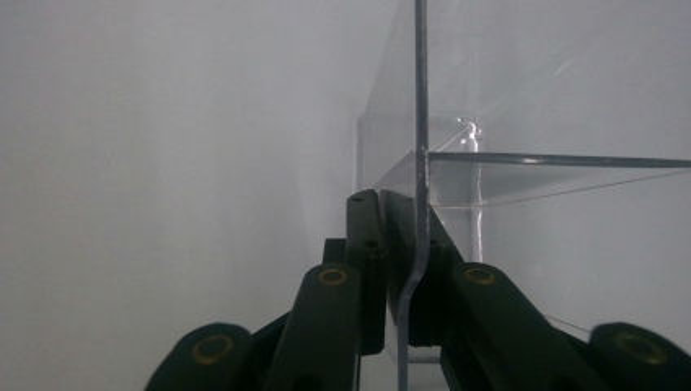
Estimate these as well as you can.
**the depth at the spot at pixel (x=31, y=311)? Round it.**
It's 5 in away.

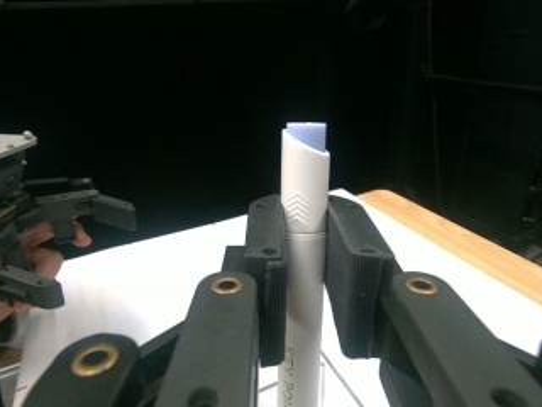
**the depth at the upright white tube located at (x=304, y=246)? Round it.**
It's 4 in away.

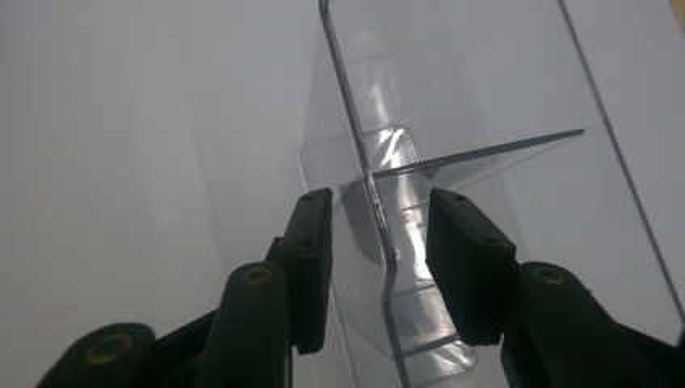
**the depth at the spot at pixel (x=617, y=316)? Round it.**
It's 7 in away.

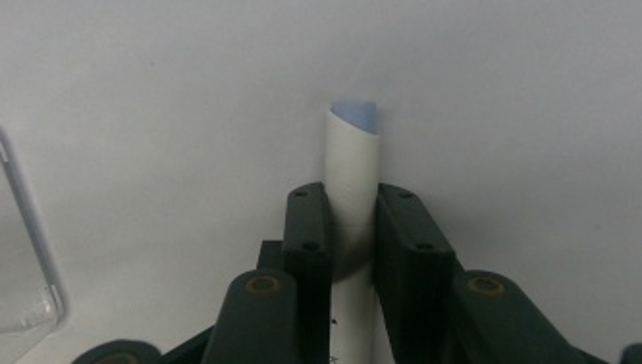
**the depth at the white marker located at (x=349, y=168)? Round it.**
It's 3 in away.

